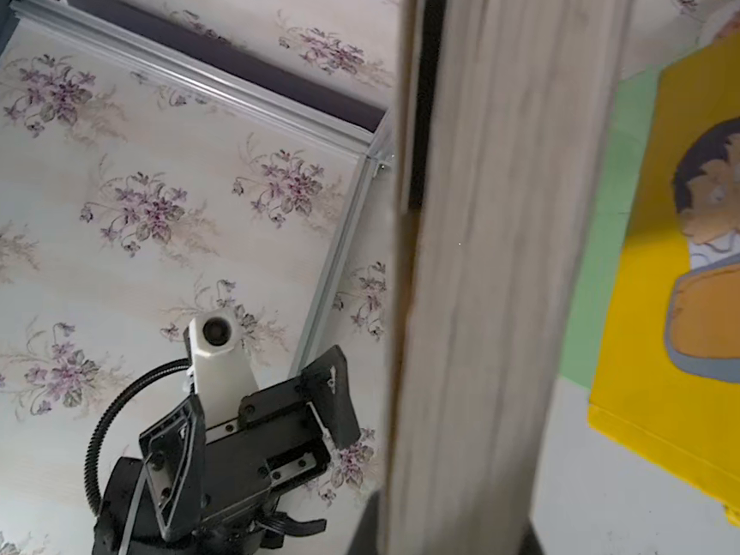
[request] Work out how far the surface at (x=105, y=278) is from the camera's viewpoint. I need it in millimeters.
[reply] approximately 887 millimeters
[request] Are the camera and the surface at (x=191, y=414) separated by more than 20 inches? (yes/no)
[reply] no
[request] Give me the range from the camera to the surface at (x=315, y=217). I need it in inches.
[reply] approximately 37 inches
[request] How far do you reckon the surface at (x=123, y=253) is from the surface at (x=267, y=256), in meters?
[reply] approximately 0.21 meters
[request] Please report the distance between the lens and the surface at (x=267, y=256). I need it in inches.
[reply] approximately 37 inches
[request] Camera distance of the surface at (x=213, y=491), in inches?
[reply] approximately 17 inches
